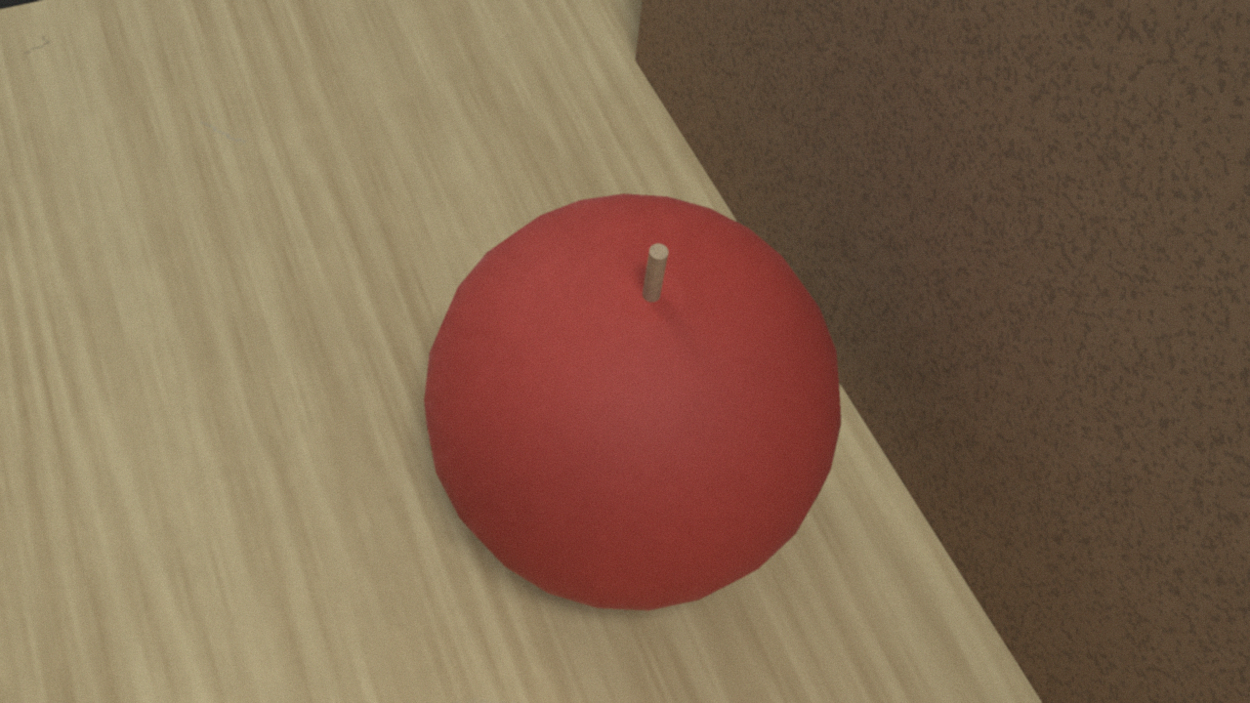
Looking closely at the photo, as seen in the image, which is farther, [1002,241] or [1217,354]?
[1002,241]

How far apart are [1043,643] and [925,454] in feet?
0.118

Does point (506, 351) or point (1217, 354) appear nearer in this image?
point (1217, 354)

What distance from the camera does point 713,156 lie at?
0.261 m

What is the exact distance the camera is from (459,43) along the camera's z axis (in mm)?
281

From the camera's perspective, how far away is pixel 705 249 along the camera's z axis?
185mm

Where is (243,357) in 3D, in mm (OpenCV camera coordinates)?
(-69, 1, 236)

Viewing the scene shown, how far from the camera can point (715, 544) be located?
18.1 centimetres

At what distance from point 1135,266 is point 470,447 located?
0.090 m

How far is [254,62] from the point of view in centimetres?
27.3

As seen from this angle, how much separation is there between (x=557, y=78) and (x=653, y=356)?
0.395 feet

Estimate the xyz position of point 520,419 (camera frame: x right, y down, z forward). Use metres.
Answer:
(-0.014, 0.009, 0.176)

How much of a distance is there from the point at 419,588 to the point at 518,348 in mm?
59

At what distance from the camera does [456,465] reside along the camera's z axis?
0.612 feet

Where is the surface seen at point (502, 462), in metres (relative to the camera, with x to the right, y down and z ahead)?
(-0.017, 0.015, 0.179)

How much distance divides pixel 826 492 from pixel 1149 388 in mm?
78

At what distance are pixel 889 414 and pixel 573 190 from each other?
0.259 ft

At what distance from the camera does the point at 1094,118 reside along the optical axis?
0.155 metres

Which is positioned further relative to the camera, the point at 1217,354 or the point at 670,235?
the point at 670,235

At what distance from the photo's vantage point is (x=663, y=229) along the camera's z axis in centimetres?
18.7

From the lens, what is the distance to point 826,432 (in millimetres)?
189
